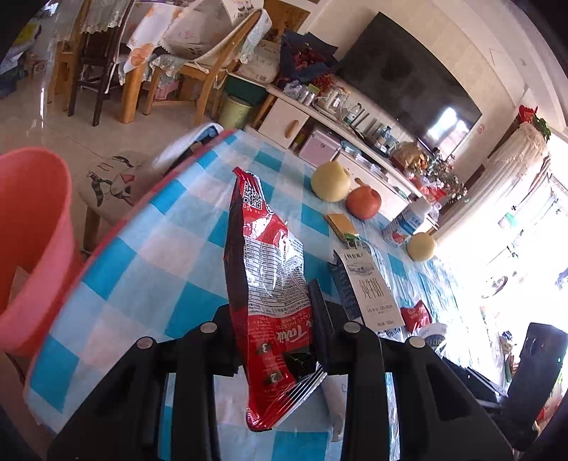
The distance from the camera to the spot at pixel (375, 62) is 112 centimetres.
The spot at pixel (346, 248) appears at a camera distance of 36 centimetres.
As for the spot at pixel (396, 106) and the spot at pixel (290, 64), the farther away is the spot at pixel (396, 106).
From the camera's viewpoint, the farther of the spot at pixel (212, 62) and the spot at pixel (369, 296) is the spot at pixel (212, 62).
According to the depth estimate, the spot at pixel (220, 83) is 121 centimetres from the camera.
